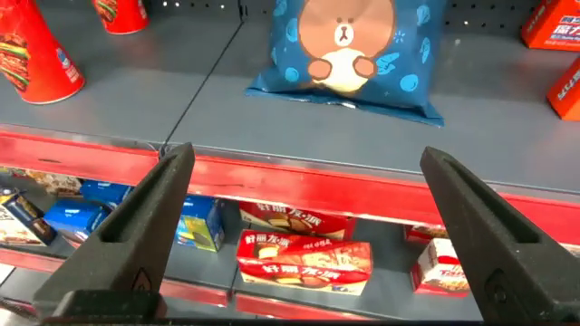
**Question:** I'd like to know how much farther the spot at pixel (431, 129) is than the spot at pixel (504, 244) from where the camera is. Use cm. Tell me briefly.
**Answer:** Approximately 21.9 cm.

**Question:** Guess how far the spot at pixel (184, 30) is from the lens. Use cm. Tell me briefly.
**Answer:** Looks like 45.5 cm.

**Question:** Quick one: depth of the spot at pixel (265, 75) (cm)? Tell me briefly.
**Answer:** Looks like 32.9 cm.

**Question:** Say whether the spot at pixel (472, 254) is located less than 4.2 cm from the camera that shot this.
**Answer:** Nope.

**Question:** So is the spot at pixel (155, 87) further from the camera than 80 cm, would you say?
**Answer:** Nope.

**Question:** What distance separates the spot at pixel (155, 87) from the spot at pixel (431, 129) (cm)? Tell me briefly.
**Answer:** That's roughly 31.4 cm.

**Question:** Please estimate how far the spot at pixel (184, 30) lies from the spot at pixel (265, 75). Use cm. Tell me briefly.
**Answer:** ~21.3 cm

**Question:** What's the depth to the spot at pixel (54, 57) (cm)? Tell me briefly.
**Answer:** Roughly 31.4 cm.

